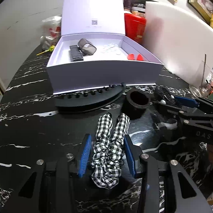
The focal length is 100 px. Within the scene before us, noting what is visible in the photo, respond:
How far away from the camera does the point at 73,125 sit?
13.5cm

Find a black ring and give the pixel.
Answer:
(137, 100)

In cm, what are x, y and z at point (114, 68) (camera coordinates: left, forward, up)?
(-1.3, 15.9, 6.4)

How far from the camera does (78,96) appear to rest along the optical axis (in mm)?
150

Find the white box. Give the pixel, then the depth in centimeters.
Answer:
(103, 73), 16.3 centimeters

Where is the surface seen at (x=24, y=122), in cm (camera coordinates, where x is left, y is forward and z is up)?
(13.6, 12.5, -2.5)

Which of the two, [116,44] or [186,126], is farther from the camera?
[116,44]

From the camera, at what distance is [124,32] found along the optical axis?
292 mm

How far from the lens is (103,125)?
117mm

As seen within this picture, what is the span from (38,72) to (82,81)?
14.8cm

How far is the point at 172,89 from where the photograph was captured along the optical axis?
224 millimetres

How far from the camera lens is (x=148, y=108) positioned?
17.1 cm

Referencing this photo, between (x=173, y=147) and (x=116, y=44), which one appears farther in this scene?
(x=116, y=44)

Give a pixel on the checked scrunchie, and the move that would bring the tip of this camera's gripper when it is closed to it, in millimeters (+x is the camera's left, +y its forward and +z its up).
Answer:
(110, 147), offset (-5, -29, -3)

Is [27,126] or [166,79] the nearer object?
[27,126]

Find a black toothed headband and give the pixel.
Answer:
[89,98]

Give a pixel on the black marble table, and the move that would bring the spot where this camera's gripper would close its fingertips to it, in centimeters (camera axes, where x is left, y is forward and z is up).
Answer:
(24, 131), offset (12.9, -1.3, 0.3)

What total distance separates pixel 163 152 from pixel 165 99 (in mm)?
94

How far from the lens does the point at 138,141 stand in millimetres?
131

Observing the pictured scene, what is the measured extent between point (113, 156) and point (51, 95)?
0.488 ft

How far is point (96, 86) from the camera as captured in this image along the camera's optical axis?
0.598 ft

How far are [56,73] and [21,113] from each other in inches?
3.89
